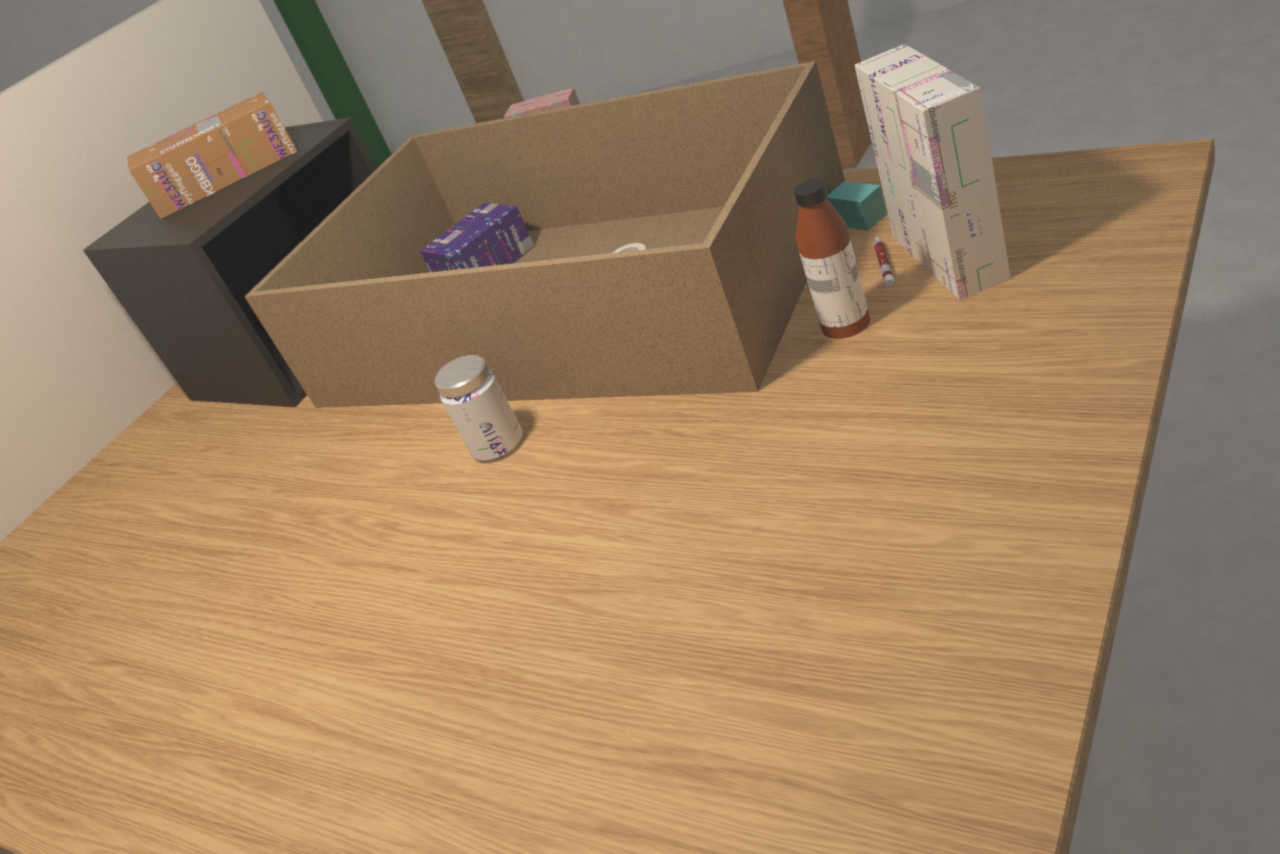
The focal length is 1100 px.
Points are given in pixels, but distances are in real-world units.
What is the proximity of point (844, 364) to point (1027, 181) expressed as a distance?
0.356 meters

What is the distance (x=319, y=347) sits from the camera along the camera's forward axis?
51.58 inches

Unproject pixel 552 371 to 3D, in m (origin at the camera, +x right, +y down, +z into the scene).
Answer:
(-0.095, -0.060, 1.195)

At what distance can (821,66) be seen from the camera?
2643 mm

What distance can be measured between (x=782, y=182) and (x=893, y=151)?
0.395 ft

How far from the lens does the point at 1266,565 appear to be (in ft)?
4.888

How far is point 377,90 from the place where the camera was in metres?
3.887

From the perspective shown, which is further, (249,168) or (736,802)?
(249,168)

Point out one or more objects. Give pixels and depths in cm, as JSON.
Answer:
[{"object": "jar", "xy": [478, 408], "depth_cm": 112.4}, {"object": "box", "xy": [210, 155], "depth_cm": 138.0}]

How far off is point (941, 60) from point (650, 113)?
6.662 feet

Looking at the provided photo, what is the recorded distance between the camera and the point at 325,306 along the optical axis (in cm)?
125.7

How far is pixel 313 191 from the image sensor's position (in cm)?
158.1

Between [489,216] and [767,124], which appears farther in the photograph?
[489,216]

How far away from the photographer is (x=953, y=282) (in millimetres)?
1111

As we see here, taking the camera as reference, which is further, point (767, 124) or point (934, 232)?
point (767, 124)

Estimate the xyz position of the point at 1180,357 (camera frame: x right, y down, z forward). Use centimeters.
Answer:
(91.0, -11.7, 186.0)

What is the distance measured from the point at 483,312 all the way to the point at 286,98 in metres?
0.792

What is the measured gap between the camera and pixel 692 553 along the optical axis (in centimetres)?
95.5
